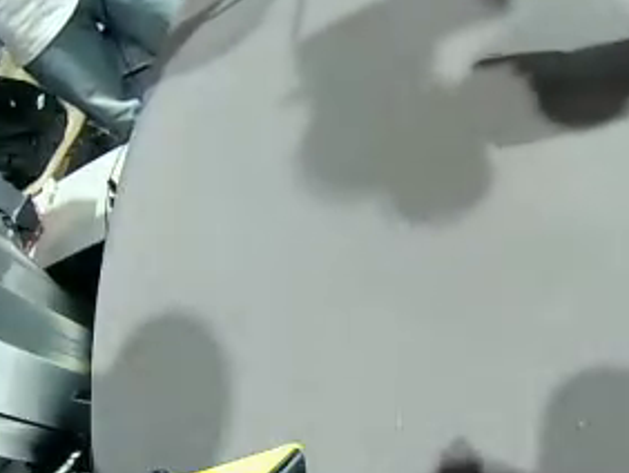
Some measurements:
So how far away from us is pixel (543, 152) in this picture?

0.282 metres

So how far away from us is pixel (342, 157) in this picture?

0.347 metres

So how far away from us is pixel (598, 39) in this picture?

0.312 metres

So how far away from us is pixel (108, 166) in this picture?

0.888 metres

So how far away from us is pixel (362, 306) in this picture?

0.284 metres

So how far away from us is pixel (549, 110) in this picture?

0.296 metres

